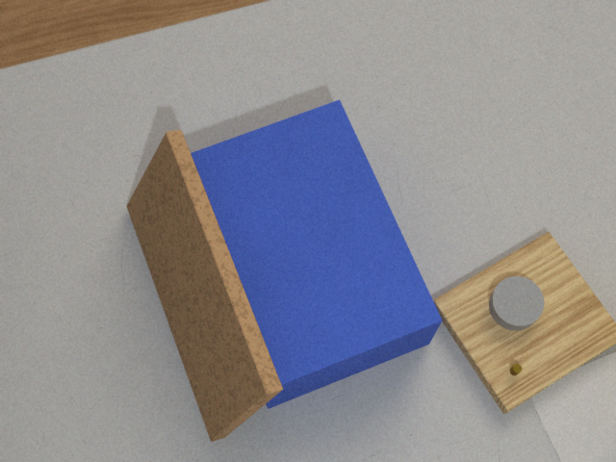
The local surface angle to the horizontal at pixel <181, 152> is 26 degrees.
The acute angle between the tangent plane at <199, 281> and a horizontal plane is 63 degrees.
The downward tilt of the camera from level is 70 degrees.
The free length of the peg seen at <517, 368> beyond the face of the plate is 8 mm.
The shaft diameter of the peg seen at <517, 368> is 5 mm.
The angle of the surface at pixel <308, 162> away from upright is 90 degrees.
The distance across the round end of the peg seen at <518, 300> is 26 mm.
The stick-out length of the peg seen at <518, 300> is 10 mm.
